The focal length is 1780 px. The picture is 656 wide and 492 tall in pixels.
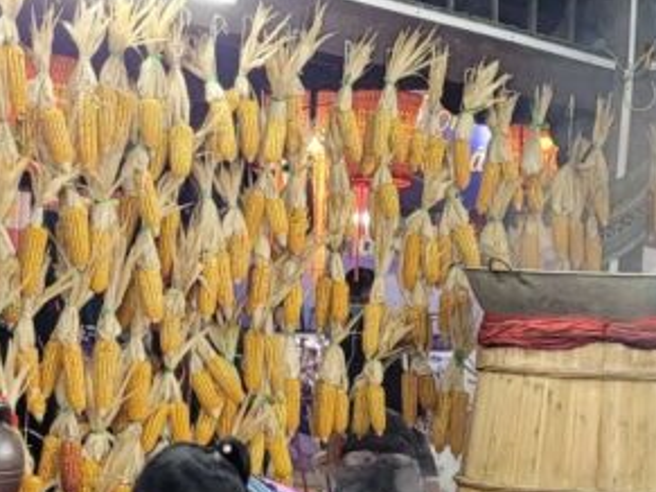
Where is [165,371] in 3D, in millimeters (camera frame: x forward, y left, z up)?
(5329, 486, -376)

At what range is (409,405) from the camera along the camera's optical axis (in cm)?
630

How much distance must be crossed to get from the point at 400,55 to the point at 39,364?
1841mm

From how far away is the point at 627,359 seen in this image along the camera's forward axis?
5091mm

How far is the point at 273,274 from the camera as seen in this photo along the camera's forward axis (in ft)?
18.6

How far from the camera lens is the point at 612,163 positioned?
7469mm

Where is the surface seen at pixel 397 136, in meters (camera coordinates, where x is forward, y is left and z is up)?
(6.09, -0.24, 0.37)

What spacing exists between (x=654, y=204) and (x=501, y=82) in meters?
1.03

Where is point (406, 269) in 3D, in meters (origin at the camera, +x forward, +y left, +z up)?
(6.22, -0.28, -0.08)

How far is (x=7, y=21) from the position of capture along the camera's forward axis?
16.0 ft

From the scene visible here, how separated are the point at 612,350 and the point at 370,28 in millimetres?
1706

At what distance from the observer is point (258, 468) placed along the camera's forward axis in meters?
5.66

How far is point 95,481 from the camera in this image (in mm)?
5089

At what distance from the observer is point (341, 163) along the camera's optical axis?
19.6 ft

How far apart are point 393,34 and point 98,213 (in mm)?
1672

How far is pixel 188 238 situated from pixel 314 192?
588 millimetres

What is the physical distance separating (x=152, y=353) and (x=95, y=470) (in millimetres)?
592

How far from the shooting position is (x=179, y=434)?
17.6ft
